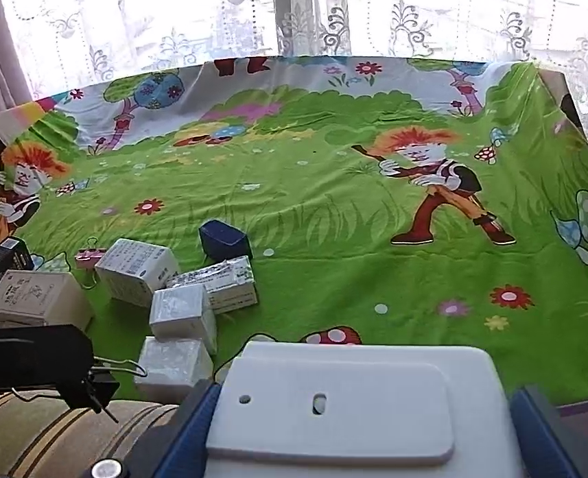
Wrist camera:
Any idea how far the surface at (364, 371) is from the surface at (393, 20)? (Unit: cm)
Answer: 74.9 cm.
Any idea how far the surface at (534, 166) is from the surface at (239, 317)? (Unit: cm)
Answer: 34.8 cm.
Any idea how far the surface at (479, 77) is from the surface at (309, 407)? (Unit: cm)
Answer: 69.4 cm.
